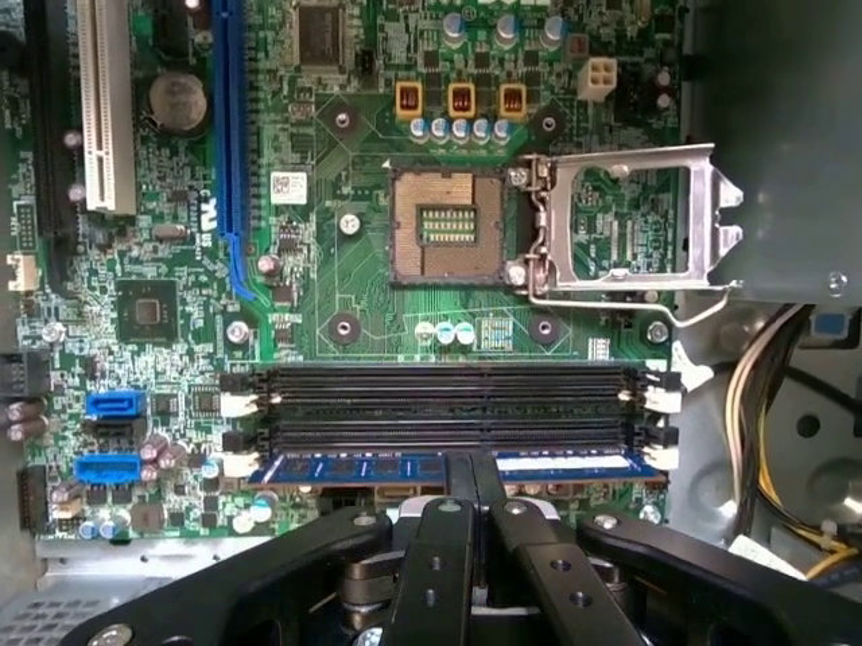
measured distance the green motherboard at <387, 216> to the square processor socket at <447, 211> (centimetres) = 2.2
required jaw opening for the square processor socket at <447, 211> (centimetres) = 4.0
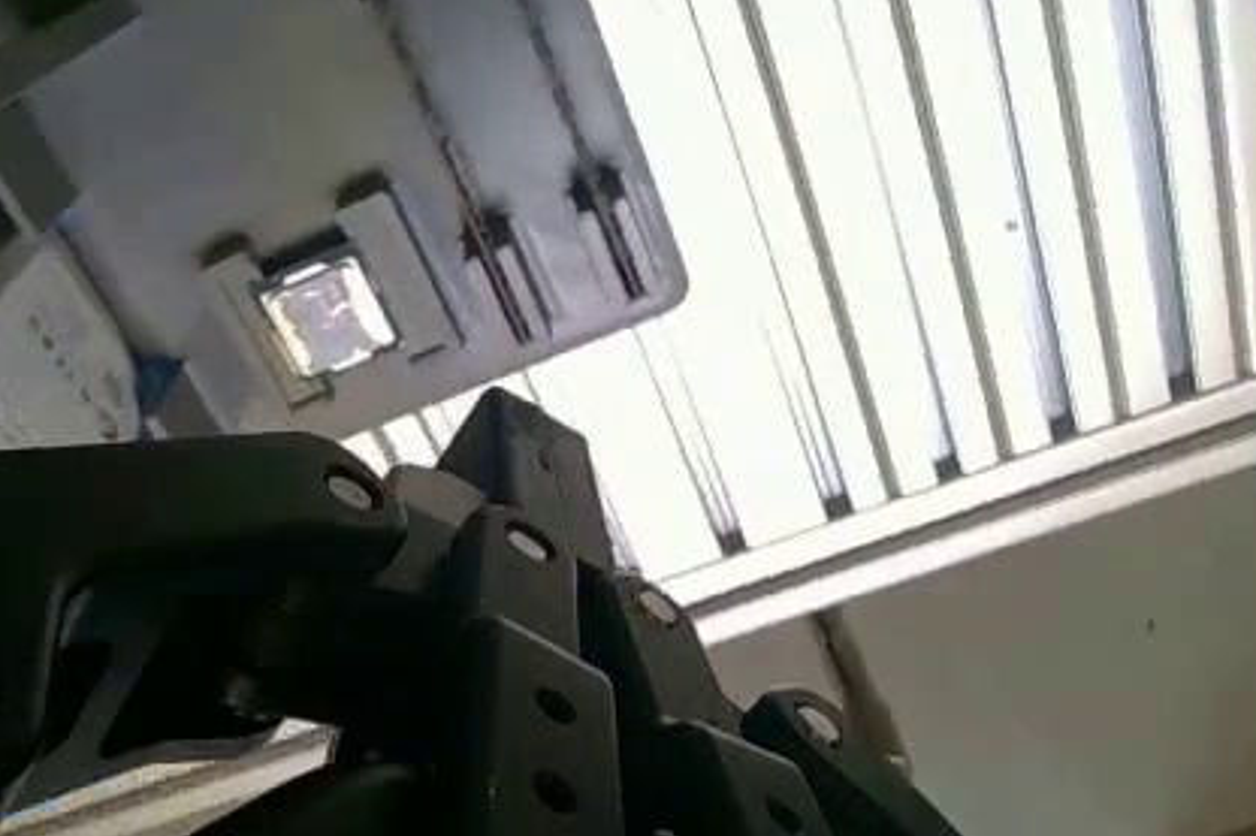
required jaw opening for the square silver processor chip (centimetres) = 3.5
